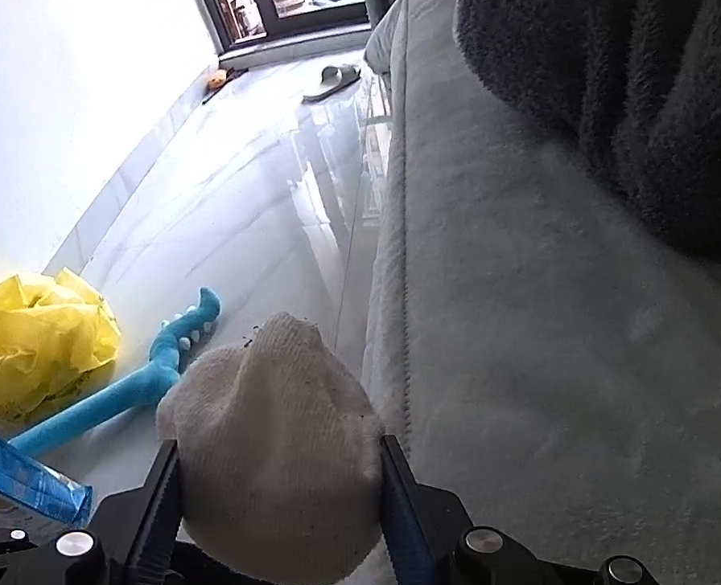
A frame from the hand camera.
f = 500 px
[request] From the camera's viewpoint, is the balled white sock at column 273, row 462 closer in than the slipper at column 333, row 82?
[reply] yes
[request] Judging by depth only, is the bed at column 562, row 382 nearer to the viewer than the blue toy grabber at column 128, row 390?
[reply] yes
[request] I need the depth offset of the crumpled yellow plastic bag at column 35, row 345 relative to the surface at column 203, row 515, please.
[reply] 24.9 inches
[request] Depth estimate for the surface at column 59, row 157, please.
[reply] 41.4 inches
[request] Quick one: depth of the surface at column 483, row 96?
[reply] 14.9 inches
[request] Please report the distance between the lens and the surface at column 266, row 340.
[reply] 4.6 inches
[request] If I drew a straight line from the surface at column 203, row 515 to the crumpled yellow plastic bag at column 35, row 345, how long would it be?
[reply] 32.7 inches
[request] Are the camera and the surface at column 150, row 458 separated by more than 17 inches?
[reply] yes
